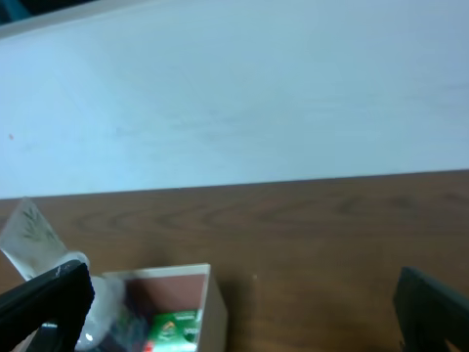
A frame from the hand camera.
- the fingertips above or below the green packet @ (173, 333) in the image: above
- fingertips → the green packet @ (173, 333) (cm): 32
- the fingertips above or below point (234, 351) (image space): above
